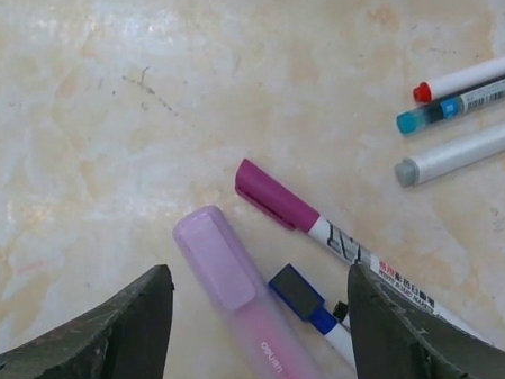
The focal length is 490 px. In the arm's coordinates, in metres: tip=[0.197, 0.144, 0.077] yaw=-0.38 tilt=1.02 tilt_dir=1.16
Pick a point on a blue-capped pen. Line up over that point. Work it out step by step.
Blue-capped pen: at (306, 296)
Where the gripper would land: (254, 283)
Error right in the picture: about 0.022 m
Error up in the picture: about -0.005 m
Picture right, in the arm's axes = (cos(yaw), sin(yaw)) = (cos(-0.38), sin(-0.38)) = (0.929, -0.371)
Picture up, in the arm's axes = (-sin(yaw), cos(yaw)) = (0.371, 0.929)
Move = error right * picture right + error up * picture up = 0.022 * (0.929, -0.371) + (-0.005) * (0.371, 0.929) = (0.019, -0.013) m
Target = tip + move = (0.197, 0.144) + (0.019, -0.013) = (0.216, 0.131) m
Distance to move = sqrt(0.019^2 + (-0.013)^2) = 0.023 m
Already lined up (within 0.02 m)? 0.023 >= 0.02, so no
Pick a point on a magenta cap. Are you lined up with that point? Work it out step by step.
Magenta cap: at (277, 195)
Where the gripper would land: (254, 283)
Error right in the picture: about 0.009 m
Error up in the picture: about 0.038 m
Picture right, in the arm's axes = (cos(yaw), sin(yaw)) = (cos(-0.38), sin(-0.38)) = (0.929, -0.371)
Picture up, in the arm's axes = (-sin(yaw), cos(yaw)) = (0.371, 0.929)
Move = error right * picture right + error up * picture up = 0.009 * (0.929, -0.371) + 0.038 * (0.371, 0.929) = (0.022, 0.032) m
Target = tip + move = (0.197, 0.144) + (0.022, 0.032) = (0.219, 0.176) m
Distance to move = sqrt(0.022^2 + 0.032^2) = 0.039 m
Lined up (within 0.02 m)? 0.039 >= 0.02, so no
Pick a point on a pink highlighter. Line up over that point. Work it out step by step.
Pink highlighter: at (279, 348)
Where the gripper would land: (254, 283)
Error right in the picture: about 0.011 m
Error up in the picture: about -0.027 m
Picture right, in the arm's axes = (cos(yaw), sin(yaw)) = (cos(-0.38), sin(-0.38)) = (0.929, -0.371)
Picture up, in the arm's axes = (-sin(yaw), cos(yaw)) = (0.371, 0.929)
Move = error right * picture right + error up * picture up = 0.011 * (0.929, -0.371) + (-0.027) * (0.371, 0.929) = (0.000, -0.029) m
Target = tip + move = (0.197, 0.144) + (0.000, -0.029) = (0.197, 0.115) m
Distance to move = sqrt(0.000^2 + (-0.029)^2) = 0.029 m
Already lined up (within 0.02 m)? 0.029 >= 0.02, so no
